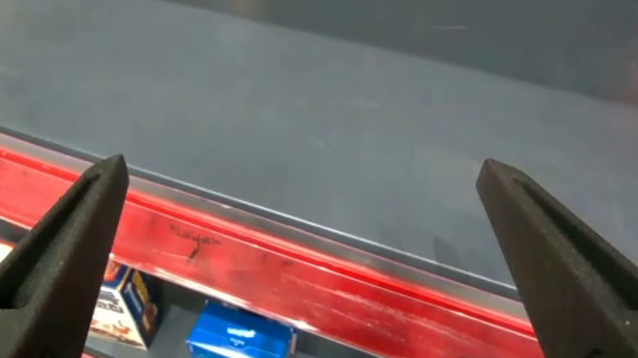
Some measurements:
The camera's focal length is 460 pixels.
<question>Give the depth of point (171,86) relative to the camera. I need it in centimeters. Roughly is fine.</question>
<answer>23 cm</answer>
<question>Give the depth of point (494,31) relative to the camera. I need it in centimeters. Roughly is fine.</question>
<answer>28 cm</answer>
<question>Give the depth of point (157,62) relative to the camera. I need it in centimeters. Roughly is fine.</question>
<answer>24 cm</answer>
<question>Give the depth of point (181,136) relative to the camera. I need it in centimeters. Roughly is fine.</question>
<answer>21 cm</answer>
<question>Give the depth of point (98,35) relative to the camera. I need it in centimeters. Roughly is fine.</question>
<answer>25 cm</answer>
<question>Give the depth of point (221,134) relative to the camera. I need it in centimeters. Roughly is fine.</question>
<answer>21 cm</answer>
